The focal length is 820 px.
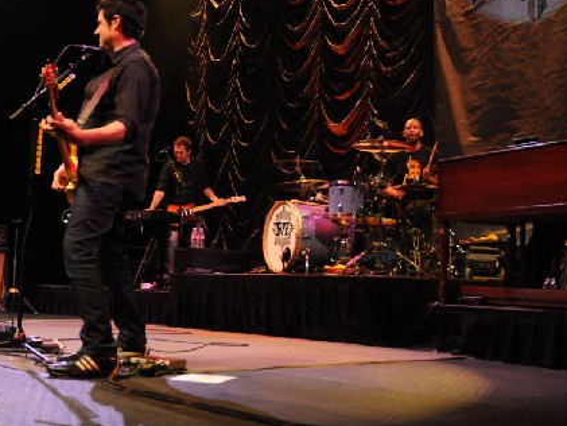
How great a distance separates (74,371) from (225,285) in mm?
4272

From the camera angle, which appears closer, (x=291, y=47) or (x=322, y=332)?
(x=322, y=332)

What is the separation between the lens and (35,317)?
31.8ft

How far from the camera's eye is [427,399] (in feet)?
12.2

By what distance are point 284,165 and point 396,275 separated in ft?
11.2

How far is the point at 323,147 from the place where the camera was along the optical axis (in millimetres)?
10275

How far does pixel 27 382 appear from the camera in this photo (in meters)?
3.82

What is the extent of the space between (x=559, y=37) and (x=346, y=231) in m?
2.86

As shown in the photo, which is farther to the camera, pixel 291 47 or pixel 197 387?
pixel 291 47

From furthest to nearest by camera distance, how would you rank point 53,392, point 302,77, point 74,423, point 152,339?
point 302,77 → point 152,339 → point 53,392 → point 74,423

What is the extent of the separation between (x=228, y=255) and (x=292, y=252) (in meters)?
1.27

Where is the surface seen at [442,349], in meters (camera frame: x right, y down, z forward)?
(1.17, 1.01, 6.16)

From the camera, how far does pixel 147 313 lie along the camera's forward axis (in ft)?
30.3

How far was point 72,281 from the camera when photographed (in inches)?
159

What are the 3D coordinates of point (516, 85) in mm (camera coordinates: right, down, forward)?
(2365, -1294, 8463)

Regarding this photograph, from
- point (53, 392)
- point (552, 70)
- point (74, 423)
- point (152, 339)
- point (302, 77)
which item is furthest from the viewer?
point (302, 77)

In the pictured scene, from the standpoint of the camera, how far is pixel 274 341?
272 inches

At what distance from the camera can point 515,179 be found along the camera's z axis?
5.68m

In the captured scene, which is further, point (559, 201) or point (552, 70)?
point (552, 70)

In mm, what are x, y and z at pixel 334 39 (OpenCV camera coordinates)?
(640, -2165, 10306)

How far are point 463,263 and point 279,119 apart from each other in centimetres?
362

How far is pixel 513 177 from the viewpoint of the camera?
5689mm

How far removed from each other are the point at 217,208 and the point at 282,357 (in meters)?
6.11
